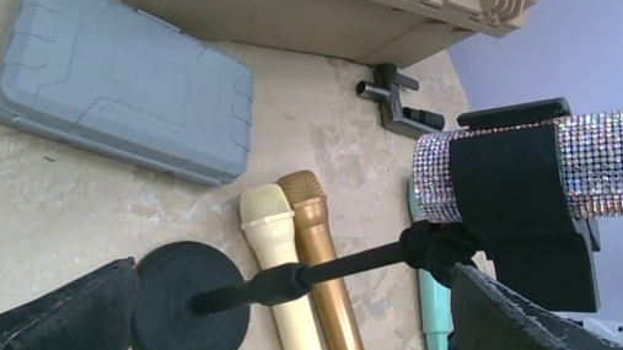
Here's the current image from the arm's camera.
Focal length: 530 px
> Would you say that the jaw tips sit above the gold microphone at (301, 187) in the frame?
No
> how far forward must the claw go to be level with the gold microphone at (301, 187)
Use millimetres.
Around 252 millimetres
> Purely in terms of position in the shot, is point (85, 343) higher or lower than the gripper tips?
Lower
